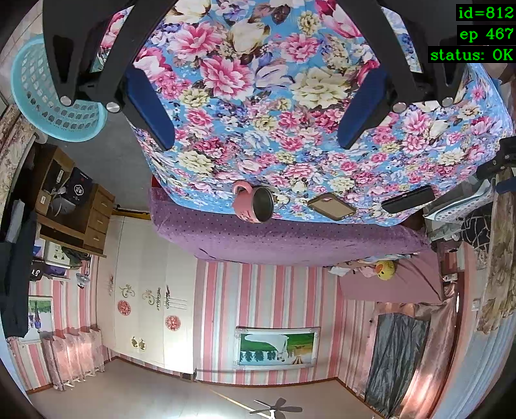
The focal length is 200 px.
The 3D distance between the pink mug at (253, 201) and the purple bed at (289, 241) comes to 778 millimeters.
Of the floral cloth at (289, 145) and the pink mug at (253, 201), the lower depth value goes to the floral cloth.
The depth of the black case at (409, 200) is 399 millimeters.
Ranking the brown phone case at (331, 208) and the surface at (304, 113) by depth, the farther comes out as the brown phone case at (331, 208).
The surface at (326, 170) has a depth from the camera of 351 millimeters.
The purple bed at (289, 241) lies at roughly 1135 millimeters from the camera.
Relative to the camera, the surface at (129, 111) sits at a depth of 69 millimeters.
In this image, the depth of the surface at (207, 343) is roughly 2471 millimeters.
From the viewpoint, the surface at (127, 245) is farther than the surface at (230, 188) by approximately 1819 millimeters.
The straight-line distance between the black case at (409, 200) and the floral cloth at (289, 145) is 361 millimeters.
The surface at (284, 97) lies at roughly 206 millimeters from the camera.
